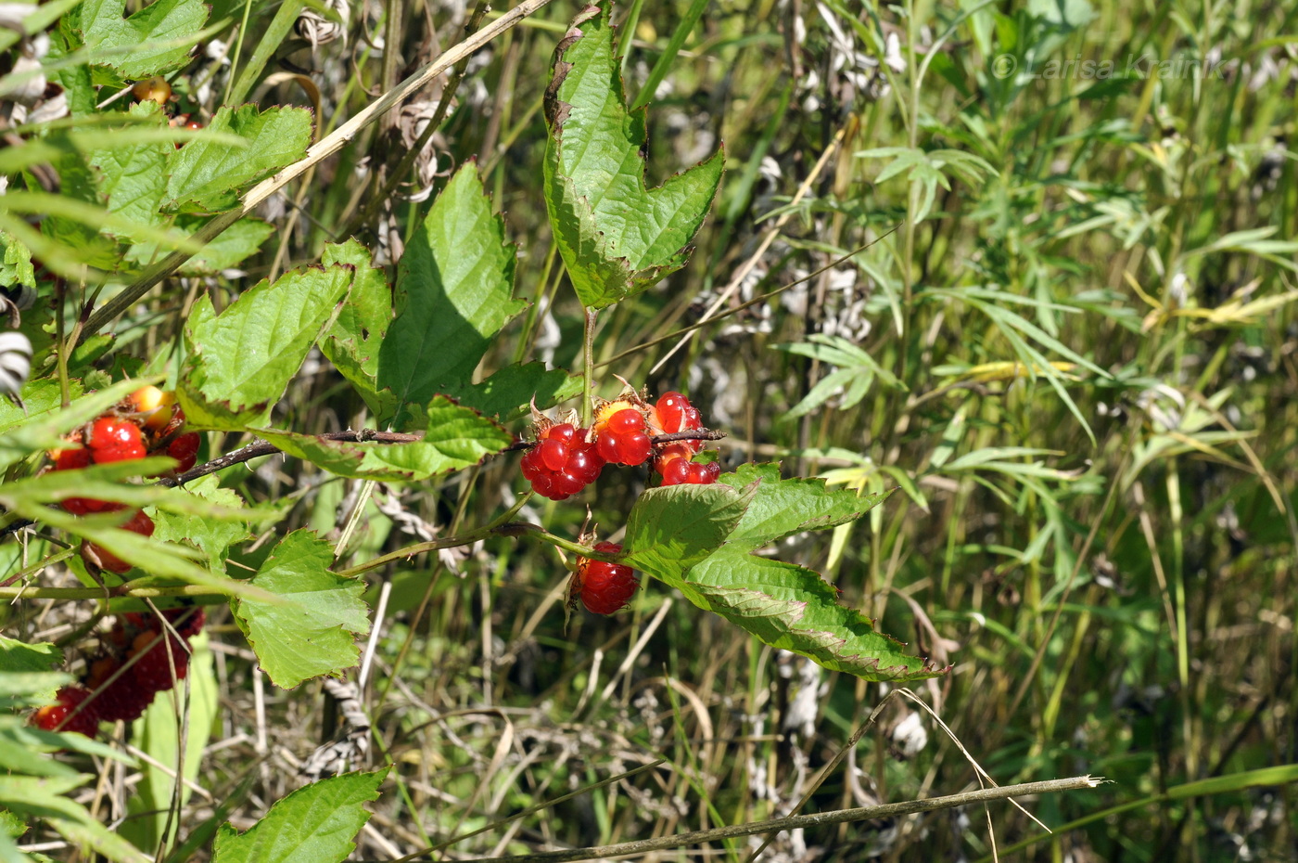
sensor-to-pixel x=296, y=129 distance - 23.5 centimetres
lens-to-plant stem @ x=588, y=367 distance - 22.4 centimetres
the green leaf @ x=757, y=584 distance to camera - 22.8 centimetres
Euclidean the green leaf @ x=757, y=584–the ripe raspberry @ x=561, y=461 - 3.8 centimetres
sensor-to-ripe raspberry @ x=561, y=461 distance - 22.3 centimetres
